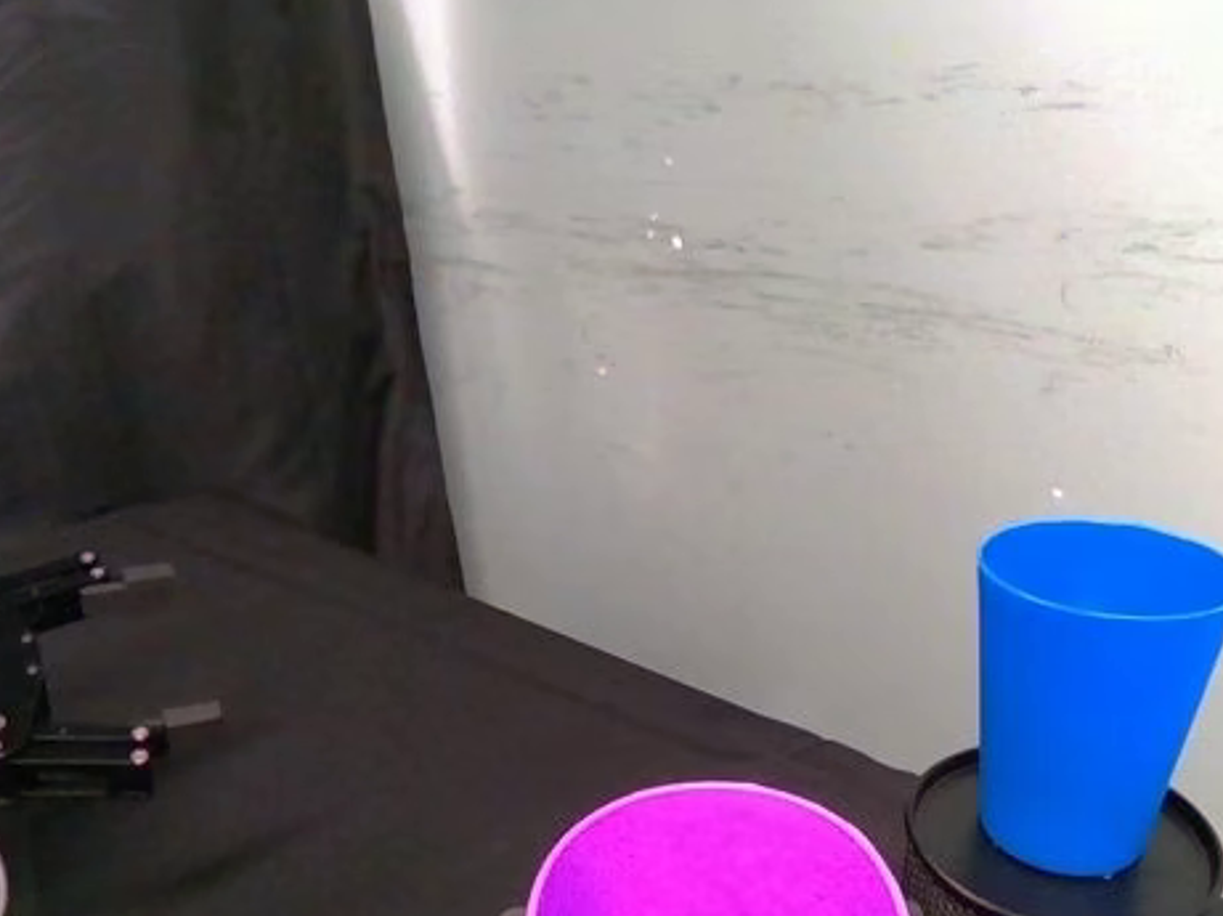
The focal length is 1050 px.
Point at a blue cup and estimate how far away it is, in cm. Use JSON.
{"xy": [1104, 619], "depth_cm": 23.9}
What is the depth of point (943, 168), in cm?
67.5
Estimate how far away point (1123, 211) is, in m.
0.616
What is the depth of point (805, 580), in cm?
87.1
